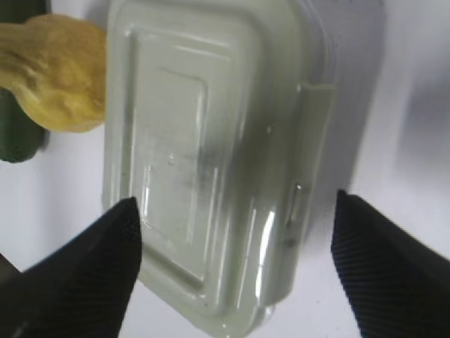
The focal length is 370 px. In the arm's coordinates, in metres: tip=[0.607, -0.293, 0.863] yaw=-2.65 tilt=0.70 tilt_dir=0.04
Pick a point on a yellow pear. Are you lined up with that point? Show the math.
Yellow pear: at (54, 53)
Spot straight below the gripper: (257, 212)
Gap right in the image ≈ -0.140 m
Gap up in the image ≈ 0.064 m
Image right, in the arm's axes = (cos(yaw), sin(yaw)) = (cos(-2.65), sin(-2.65)) = (-0.882, -0.472)
Image up, in the arm's axes = (-sin(yaw), cos(yaw)) = (0.472, -0.882)
Move = gap right * image right + gap up * image up = -0.140 * (-0.882, -0.472) + 0.064 * (0.472, -0.882) = (0.154, 0.010) m
Target = tip + move = (0.607, -0.293) + (0.154, 0.010) = (0.761, -0.283) m
Distance to move = sqrt(0.154^2 + 0.010^2) = 0.154 m
Lined up (within 0.02 m)? 0.154 >= 0.02, so no
